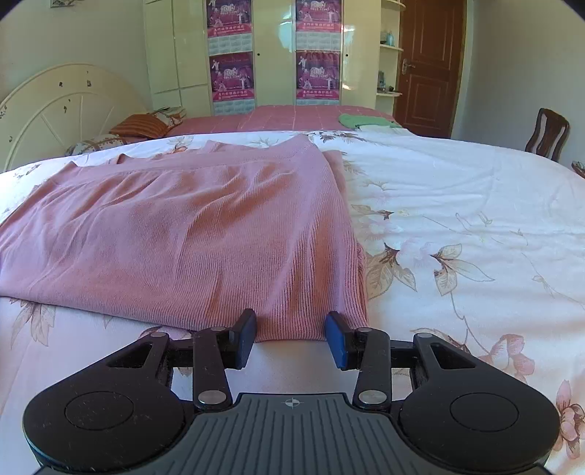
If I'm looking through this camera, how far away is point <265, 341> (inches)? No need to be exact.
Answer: 6in
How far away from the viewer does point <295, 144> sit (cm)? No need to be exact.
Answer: 33cm
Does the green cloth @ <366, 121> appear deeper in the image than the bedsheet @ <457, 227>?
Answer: Yes
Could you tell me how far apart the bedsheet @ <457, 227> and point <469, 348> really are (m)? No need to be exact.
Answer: 0.13m
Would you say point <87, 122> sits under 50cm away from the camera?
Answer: No
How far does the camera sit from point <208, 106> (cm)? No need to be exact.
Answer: 209cm
